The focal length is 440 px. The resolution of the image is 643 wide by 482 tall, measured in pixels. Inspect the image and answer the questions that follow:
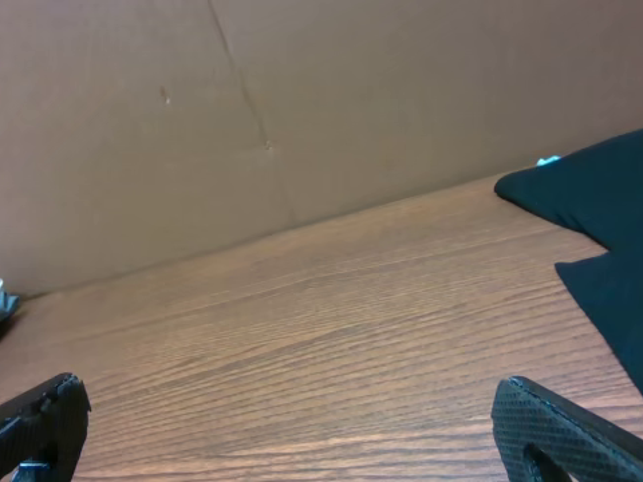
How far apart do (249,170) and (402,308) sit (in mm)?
309

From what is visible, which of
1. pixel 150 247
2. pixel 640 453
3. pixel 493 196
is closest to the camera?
pixel 640 453

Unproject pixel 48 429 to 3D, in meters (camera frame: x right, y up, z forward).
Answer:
(-0.051, -0.035, 0.077)

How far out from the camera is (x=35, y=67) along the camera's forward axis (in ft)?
1.74

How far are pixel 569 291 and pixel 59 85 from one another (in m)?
0.62

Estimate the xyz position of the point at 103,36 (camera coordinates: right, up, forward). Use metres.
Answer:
(-0.268, 0.252, 0.513)

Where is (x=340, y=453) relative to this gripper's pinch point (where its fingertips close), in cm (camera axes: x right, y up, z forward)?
(2.0, -11.0, 20.3)

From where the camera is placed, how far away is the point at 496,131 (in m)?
0.58

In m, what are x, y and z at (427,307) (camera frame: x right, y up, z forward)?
(0.096, -0.061, 0.406)

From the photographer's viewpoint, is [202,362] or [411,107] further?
[411,107]

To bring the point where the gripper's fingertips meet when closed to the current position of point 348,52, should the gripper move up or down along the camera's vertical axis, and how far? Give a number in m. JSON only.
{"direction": "up", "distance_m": 0.263}

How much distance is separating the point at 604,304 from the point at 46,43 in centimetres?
65.5

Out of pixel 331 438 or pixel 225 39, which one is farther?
pixel 225 39

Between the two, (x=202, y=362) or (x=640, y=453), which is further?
(x=202, y=362)

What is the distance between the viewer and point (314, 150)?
1.951 feet

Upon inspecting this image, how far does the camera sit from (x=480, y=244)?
46.9 cm

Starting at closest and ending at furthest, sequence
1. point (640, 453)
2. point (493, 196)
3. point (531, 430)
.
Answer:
point (640, 453) < point (531, 430) < point (493, 196)

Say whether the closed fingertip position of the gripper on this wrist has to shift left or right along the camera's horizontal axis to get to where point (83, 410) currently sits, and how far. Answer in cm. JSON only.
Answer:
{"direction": "left", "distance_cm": 4.5}

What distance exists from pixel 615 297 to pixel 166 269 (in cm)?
56.8

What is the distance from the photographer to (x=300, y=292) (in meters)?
0.49

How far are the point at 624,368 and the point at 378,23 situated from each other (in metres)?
0.42

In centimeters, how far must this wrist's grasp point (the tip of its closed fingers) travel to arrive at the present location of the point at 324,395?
26.9

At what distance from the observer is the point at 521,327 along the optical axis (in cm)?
35.0

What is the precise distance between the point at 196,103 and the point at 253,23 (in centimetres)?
12.5

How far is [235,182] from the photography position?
61.8 cm

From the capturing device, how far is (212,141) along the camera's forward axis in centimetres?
58.4

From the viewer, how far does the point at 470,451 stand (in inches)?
10.78
